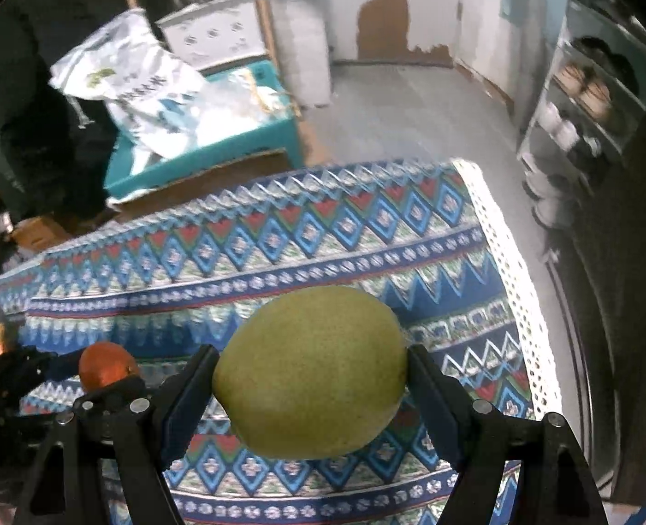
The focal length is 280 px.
[request] Okay, pixel (120, 409) versus the pear seen at (311, 370): which one's closer to the camera?
[reply] the pear seen at (311, 370)
[request] Okay, pixel (256, 410) versus pixel (180, 144): which one's closer to the camera?
[reply] pixel (256, 410)
[request] Okay, pixel (210, 451) versus pixel (304, 316): which one's closer to the camera?
[reply] pixel (304, 316)
